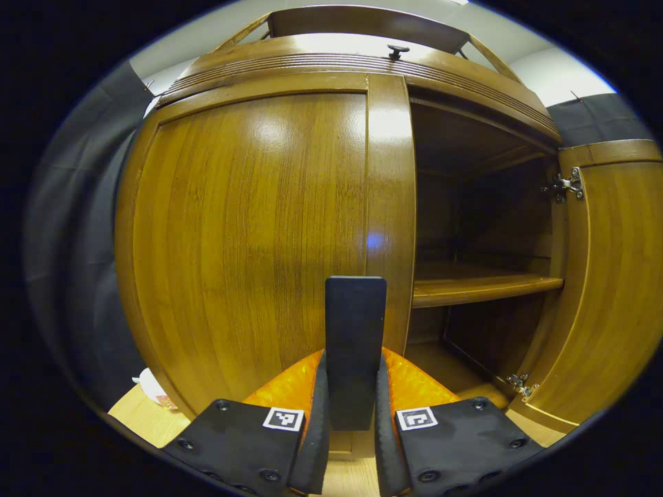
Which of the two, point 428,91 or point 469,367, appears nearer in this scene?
point 428,91

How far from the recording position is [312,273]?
0.602 feet

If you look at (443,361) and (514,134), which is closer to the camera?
(514,134)

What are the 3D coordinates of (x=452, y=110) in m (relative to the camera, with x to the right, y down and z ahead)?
(0.139, -0.191, 0.185)

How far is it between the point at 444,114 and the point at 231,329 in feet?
1.19

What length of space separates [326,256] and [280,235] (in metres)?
0.04

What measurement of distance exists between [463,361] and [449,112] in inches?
23.06

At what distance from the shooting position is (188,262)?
18.8 centimetres

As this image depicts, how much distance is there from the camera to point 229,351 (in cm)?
19.0

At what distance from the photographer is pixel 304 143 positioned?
0.18 m

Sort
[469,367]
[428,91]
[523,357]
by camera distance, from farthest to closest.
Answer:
[469,367], [523,357], [428,91]

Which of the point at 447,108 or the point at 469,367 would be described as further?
the point at 469,367

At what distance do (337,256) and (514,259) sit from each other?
33.6cm

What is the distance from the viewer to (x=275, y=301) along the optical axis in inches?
7.32

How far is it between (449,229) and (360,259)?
40.5 centimetres

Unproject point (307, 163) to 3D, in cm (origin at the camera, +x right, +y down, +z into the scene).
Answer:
(-2.2, -8.4, 18.0)

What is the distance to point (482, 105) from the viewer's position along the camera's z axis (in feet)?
0.54

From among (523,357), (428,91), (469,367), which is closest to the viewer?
(428,91)

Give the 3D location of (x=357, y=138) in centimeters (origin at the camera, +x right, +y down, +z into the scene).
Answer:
(2.1, -11.3, 17.6)

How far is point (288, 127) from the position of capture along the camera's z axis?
17.9cm

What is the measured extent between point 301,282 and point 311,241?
40 mm

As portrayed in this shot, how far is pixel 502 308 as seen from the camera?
0.33 meters

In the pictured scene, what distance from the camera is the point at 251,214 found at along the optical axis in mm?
184
